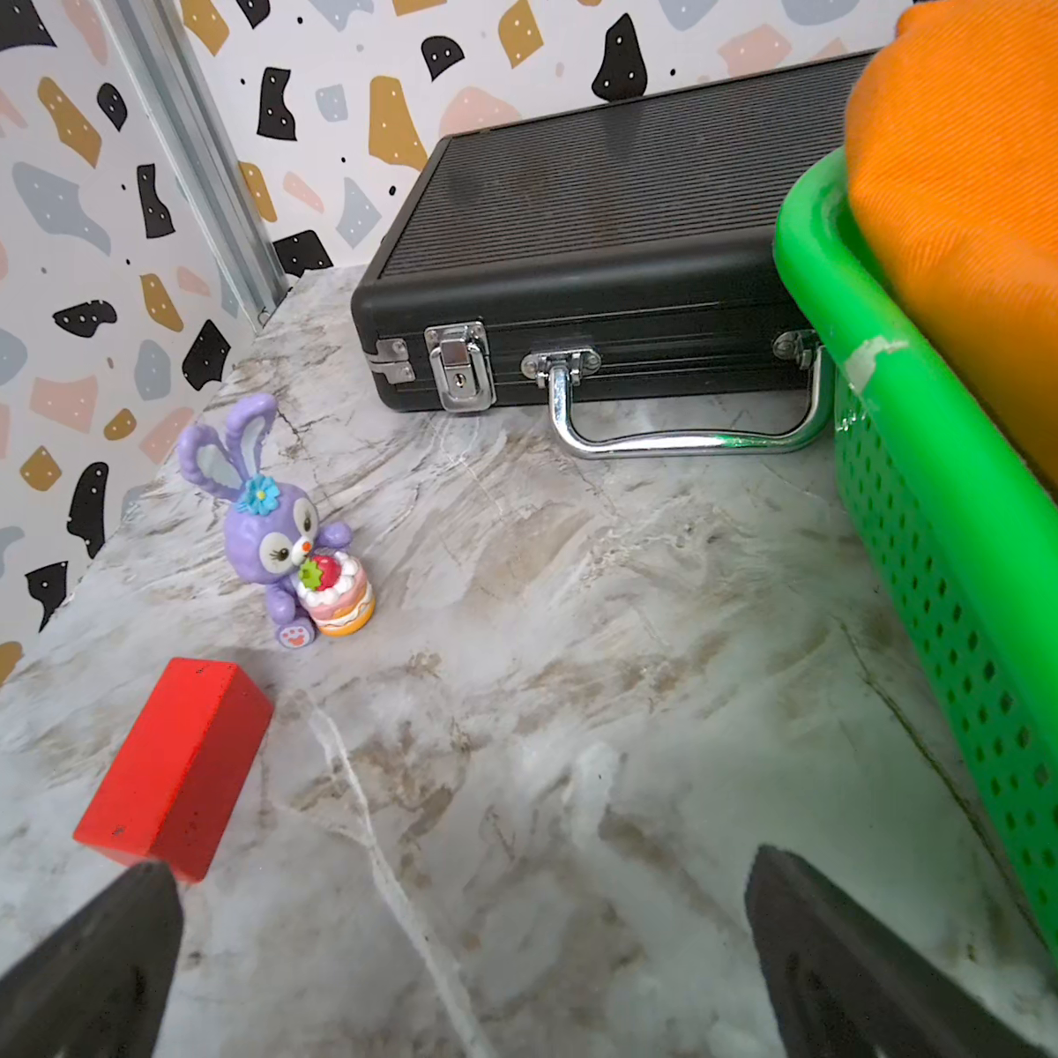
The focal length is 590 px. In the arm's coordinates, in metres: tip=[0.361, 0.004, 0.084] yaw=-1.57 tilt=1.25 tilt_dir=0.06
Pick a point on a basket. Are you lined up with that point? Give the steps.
Basket: pixel (1000, 556)
Spot straight below the gripper: (523, 975)
Gap right in the picture ≈ 0.088 m
Gap up in the picture ≈ 0.033 m
Picture right, in the arm's axes = (cos(yaw), sin(yaw)) = (cos(-1.57), sin(-1.57)) = (0.001, -1.000)
Picture up, in the arm's axes = (-sin(yaw), cos(yaw)) = (1.000, 0.001)
Move = gap right × picture right + gap up × picture up = 0.088 × (0.001, -1.000) + 0.033 × (1.000, 0.001) = (0.033, -0.088) m
Target = tip + move = (0.361, 0.004) + (0.033, -0.088) = (0.394, -0.084) m
Length of the move = √(0.033² + (-0.088)²) = 0.094 m
Lined up (within 0.02 m)? 0.094 ≥ 0.02, so no
